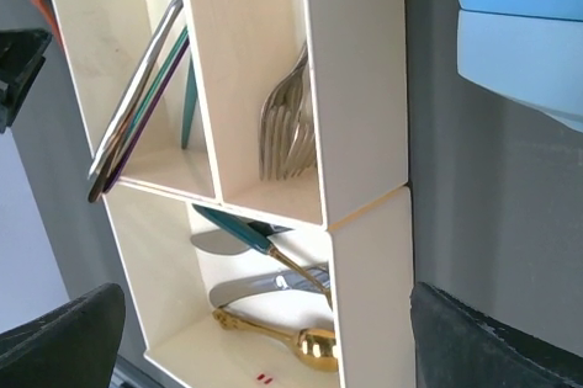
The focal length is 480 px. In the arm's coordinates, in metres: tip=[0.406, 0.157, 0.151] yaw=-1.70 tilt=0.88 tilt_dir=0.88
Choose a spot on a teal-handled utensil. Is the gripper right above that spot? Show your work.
Teal-handled utensil: pixel (244, 233)
Where the gripper would land: (466, 183)
Gap right in the picture ~ -0.147 m
Gap up in the picture ~ -0.077 m
Picture right, in the arm's axes = (cos(yaw), sin(yaw)) = (cos(-1.70), sin(-1.70)) = (-0.129, -0.992)
Picture up, in the arm's axes = (-sin(yaw), cos(yaw)) = (0.992, -0.129)
Move = gap right * picture right + gap up * picture up = -0.147 * (-0.129, -0.992) + (-0.077) * (0.992, -0.129) = (-0.057, 0.156) m
Goal = tip + move = (0.406, 0.157) + (-0.057, 0.156) = (0.349, 0.313) m
Length of the move = sqrt((-0.057)**2 + 0.156**2) = 0.166 m
Lined up (within 0.02 m)? 0.166 >= 0.02, so no
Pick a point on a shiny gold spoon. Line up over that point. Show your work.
Shiny gold spoon: pixel (312, 345)
Where the gripper would land: (466, 183)
Gap right in the picture ~ -0.082 m
Gap up in the picture ~ -0.144 m
Picture right, in the arm's axes = (cos(yaw), sin(yaw)) = (cos(-1.70), sin(-1.70)) = (-0.129, -0.992)
Picture up, in the arm's axes = (-sin(yaw), cos(yaw)) = (0.992, -0.129)
Move = gap right * picture right + gap up * picture up = -0.082 * (-0.129, -0.992) + (-0.144) * (0.992, -0.129) = (-0.132, 0.100) m
Goal = tip + move = (0.406, 0.157) + (-0.132, 0.100) = (0.274, 0.257) m
Length of the move = sqrt((-0.132)**2 + 0.100**2) = 0.166 m
Already lined up (within 0.02 m)? 0.166 >= 0.02, so no
